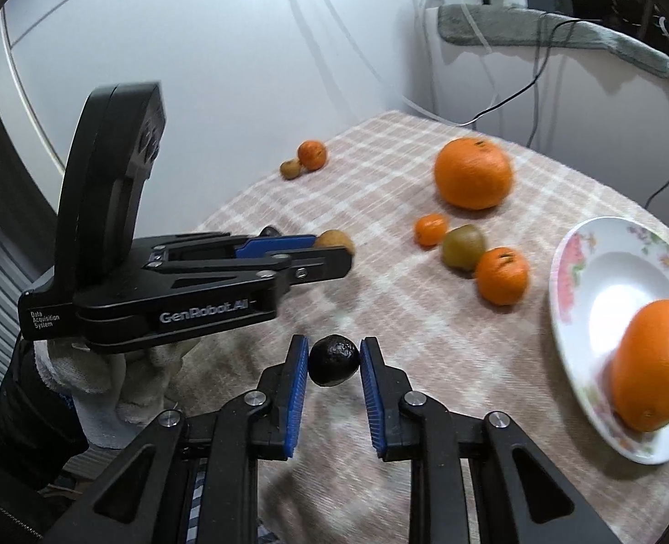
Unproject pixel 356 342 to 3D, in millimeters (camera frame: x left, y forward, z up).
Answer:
(-14, 176, -45)

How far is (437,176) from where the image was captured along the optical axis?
229 millimetres

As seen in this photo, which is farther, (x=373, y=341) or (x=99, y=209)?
(x=373, y=341)

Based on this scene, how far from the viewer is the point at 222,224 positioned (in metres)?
0.32

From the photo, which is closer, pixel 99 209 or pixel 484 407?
pixel 99 209

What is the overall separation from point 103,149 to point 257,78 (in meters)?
0.31

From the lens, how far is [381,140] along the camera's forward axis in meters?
0.36

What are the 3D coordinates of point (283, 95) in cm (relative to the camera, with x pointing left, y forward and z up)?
(7.0, 33.5, 24.6)

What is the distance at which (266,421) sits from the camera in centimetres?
7.3

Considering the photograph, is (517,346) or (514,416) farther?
(517,346)

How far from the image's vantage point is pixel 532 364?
0.430ft

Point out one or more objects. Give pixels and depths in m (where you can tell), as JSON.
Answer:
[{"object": "small dark wrinkled fruit", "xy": [333, 360], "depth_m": 0.118}, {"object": "orange", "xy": [653, 364]}, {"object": "flowered white plate", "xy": [576, 277]}]

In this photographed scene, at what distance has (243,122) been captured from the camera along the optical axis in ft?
1.07

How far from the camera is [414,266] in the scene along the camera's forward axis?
0.21 metres

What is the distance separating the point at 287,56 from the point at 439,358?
401mm

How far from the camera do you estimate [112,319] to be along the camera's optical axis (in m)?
0.07

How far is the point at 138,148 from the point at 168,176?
0.26 meters

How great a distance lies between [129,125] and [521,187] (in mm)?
311
